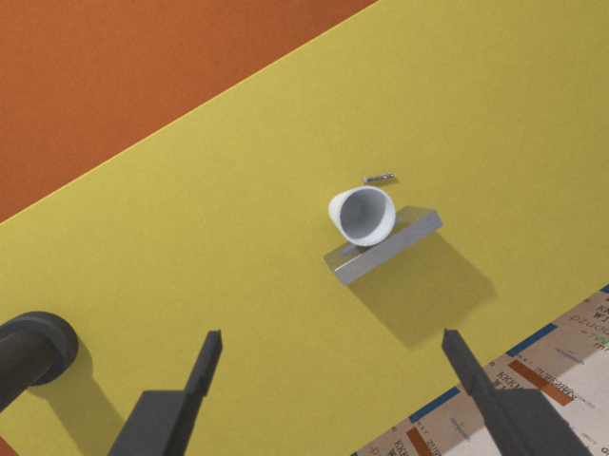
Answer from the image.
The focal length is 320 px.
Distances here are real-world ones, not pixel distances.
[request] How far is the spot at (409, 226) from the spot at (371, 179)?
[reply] 8.9 centimeters
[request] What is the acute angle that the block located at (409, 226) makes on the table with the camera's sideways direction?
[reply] 30°
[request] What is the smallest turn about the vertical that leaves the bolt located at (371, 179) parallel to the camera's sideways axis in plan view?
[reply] 11°
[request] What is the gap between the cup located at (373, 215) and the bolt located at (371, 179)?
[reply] 1.9 centimeters
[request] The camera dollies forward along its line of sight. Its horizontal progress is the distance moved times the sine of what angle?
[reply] 11°
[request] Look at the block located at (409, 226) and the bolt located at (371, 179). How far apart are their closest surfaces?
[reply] 4.6 centimeters
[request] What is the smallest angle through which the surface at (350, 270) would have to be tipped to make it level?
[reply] 0°
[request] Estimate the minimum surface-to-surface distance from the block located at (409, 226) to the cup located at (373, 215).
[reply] 0.9 centimeters
